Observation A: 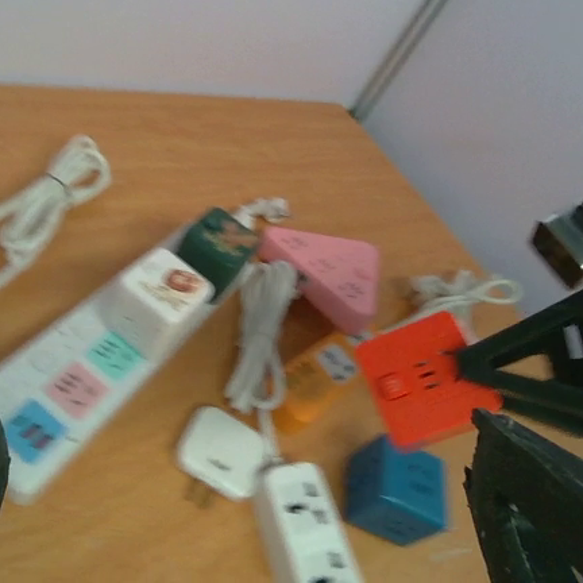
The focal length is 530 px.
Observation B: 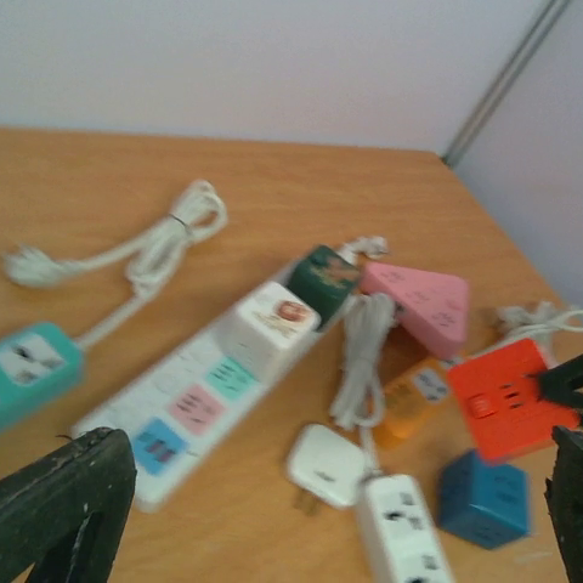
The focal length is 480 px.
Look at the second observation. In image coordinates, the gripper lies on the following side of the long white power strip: right.
